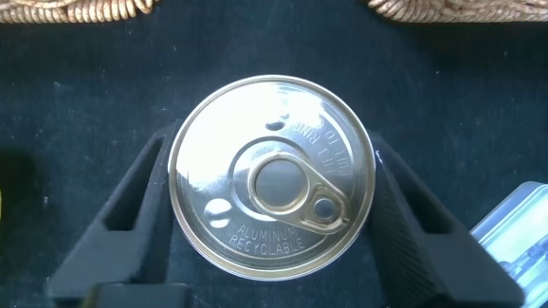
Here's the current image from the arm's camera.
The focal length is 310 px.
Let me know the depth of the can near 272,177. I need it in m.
Approximately 0.101 m

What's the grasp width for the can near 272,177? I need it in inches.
Approximately 2.7 in

